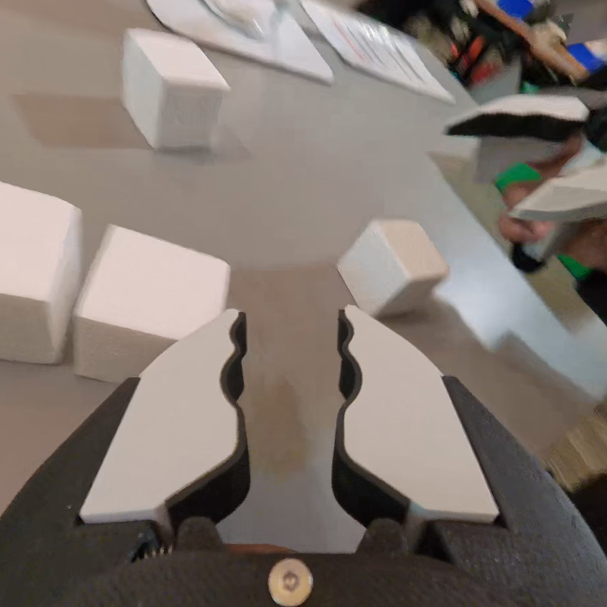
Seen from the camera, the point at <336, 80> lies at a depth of 50.8 centimetres.
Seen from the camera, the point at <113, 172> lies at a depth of 23.5 centimetres.
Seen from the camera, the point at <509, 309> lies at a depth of 37.6 centimetres.
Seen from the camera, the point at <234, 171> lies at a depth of 29.3 centimetres.
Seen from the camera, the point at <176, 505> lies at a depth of 6.0 centimetres.
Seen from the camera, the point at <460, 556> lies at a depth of 5.4 centimetres.
